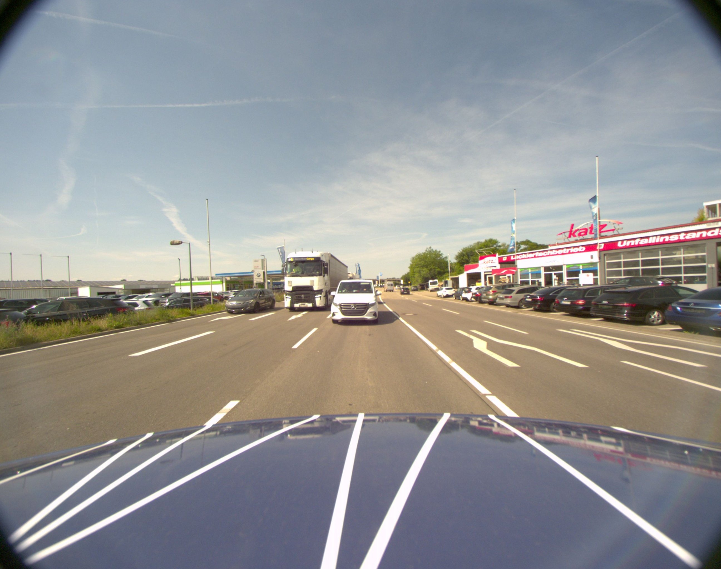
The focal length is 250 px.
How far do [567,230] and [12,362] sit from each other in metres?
40.8

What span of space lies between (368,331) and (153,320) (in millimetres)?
9840

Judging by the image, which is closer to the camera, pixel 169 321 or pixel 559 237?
pixel 169 321

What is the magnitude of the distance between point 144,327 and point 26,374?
569 centimetres

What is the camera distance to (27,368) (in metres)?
5.60

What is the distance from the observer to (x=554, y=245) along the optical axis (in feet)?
101

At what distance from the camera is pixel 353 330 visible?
9.67m

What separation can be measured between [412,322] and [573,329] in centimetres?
573

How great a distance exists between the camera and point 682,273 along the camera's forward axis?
17889 mm

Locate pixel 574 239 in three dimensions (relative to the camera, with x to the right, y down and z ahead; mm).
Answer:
(25006, -5593, 29733)

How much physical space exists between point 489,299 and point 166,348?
65.3ft

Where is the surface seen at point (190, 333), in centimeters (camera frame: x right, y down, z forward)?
(-642, 173, 948)

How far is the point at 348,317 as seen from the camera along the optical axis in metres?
9.35

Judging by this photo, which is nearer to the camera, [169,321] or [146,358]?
[146,358]

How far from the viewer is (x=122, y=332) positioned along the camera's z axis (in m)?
9.42

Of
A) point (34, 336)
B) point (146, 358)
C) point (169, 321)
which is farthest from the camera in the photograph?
point (169, 321)

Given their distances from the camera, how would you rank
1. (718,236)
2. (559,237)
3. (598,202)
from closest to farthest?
(718,236), (598,202), (559,237)

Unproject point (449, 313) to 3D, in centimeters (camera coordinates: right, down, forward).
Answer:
(493, 149, 1423)

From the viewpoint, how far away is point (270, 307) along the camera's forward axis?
17.6 m

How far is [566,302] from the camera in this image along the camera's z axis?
12223 mm

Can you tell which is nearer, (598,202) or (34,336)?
(34,336)

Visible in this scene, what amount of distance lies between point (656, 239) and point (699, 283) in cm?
379

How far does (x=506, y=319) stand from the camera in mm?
11845
